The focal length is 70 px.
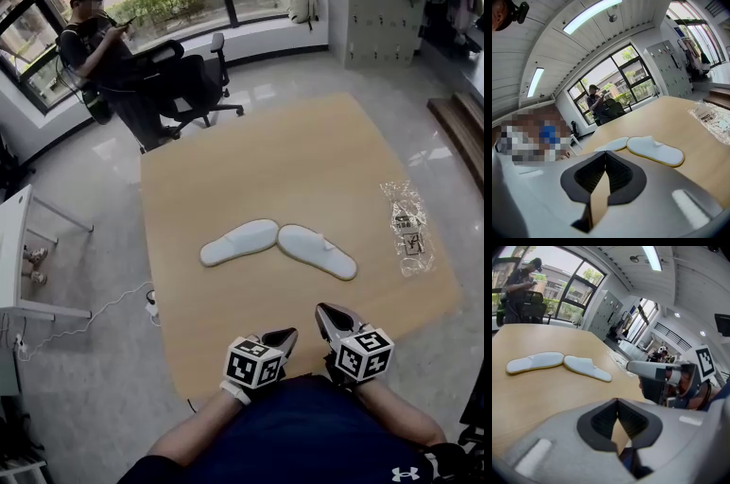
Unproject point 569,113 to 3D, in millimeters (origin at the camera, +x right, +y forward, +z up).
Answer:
(-2077, 3201, 286)

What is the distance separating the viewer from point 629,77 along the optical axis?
2.341 meters

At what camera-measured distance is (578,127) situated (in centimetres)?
342.8

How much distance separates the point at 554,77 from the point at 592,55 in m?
1.629

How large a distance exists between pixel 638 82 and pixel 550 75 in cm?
320.2

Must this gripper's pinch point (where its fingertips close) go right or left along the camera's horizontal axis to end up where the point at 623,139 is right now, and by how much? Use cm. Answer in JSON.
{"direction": "right", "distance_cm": 8.8}

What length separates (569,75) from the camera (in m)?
2.322

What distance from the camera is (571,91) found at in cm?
304.8

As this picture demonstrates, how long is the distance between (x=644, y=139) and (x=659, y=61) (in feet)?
7.435

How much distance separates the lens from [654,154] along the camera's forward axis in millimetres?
228

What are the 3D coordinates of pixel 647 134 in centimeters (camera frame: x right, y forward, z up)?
(20.3, 36.0, -8.6)

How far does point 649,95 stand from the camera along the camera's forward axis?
2.459 metres

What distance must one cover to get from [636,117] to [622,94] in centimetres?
226.0

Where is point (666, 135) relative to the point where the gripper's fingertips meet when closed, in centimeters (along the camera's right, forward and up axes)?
(27.2, 17.0, -2.8)

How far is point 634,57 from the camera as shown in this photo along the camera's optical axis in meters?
1.992

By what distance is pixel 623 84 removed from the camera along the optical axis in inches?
97.88

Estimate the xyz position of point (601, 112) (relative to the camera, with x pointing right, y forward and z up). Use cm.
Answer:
(-21.2, 154.3, 15.1)

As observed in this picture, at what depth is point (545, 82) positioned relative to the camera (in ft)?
5.828

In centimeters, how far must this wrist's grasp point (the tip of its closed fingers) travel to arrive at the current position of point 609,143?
37.8

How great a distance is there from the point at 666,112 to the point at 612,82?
8.411ft

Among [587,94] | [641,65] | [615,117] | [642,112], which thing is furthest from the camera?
[587,94]

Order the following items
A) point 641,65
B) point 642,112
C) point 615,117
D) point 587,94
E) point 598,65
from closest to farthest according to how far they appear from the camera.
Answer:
point 642,112
point 615,117
point 641,65
point 598,65
point 587,94

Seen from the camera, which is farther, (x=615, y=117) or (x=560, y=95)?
(x=560, y=95)

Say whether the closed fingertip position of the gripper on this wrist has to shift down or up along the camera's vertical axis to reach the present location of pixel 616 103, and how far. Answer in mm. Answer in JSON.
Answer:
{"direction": "up", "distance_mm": 338}

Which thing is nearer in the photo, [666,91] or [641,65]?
[666,91]

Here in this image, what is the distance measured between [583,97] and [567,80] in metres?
1.046
